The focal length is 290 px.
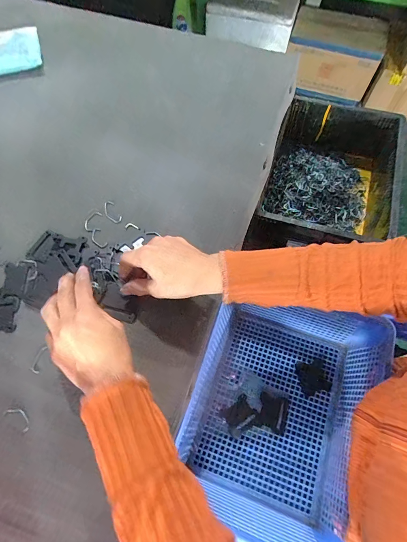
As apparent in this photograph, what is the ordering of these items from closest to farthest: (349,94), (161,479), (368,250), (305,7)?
(161,479) < (368,250) < (305,7) < (349,94)

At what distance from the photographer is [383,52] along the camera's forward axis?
4.813 ft

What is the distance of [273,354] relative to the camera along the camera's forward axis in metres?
0.484

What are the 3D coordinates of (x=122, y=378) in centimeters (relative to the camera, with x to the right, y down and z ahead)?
(-7.5, 9.9, 27.2)

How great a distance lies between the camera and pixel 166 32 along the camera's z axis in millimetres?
668

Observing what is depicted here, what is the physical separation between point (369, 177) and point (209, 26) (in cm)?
120.1

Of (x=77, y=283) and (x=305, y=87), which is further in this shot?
(x=305, y=87)

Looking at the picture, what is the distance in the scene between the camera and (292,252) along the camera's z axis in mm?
329

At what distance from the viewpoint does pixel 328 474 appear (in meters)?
0.402

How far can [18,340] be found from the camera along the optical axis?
36.1 cm

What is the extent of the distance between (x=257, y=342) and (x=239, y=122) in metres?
0.389

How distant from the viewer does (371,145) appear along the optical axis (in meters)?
0.690

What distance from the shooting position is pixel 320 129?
2.330 feet

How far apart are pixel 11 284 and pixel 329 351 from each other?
0.482 metres

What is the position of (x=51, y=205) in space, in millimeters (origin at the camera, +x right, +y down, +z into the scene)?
(-233, -101, 450)

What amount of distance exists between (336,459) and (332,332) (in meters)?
0.176

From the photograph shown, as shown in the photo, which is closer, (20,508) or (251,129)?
(20,508)

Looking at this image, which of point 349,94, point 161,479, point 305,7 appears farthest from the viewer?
point 349,94

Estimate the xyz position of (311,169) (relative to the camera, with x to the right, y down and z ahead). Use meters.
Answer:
(0.234, -0.219, 0.638)

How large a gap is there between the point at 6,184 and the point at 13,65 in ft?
0.864

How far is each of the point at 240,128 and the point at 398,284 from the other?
0.372 meters

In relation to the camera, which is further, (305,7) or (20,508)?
(305,7)

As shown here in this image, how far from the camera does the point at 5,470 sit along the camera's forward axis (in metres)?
0.302
